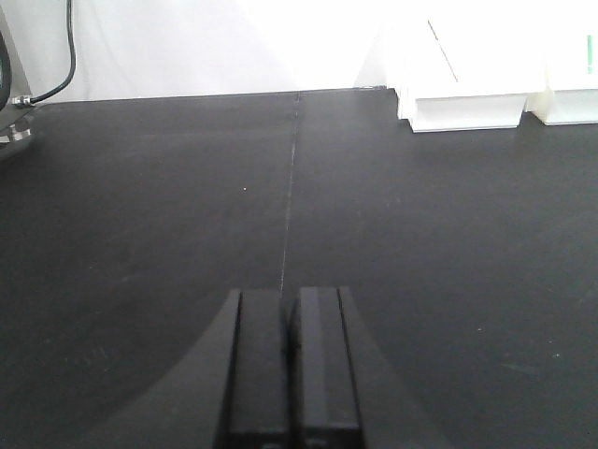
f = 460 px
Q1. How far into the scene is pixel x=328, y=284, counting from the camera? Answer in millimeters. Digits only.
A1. 358

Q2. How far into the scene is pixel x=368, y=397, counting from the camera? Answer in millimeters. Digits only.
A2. 78

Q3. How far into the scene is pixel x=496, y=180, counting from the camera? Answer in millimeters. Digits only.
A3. 478

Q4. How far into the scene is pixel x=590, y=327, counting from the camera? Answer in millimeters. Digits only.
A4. 304

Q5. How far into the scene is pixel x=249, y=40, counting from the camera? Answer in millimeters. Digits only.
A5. 755

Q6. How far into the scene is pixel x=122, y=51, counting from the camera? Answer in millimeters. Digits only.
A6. 773

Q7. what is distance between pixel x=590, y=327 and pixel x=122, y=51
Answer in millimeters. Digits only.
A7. 745

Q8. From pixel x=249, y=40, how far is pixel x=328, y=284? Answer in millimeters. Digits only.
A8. 524

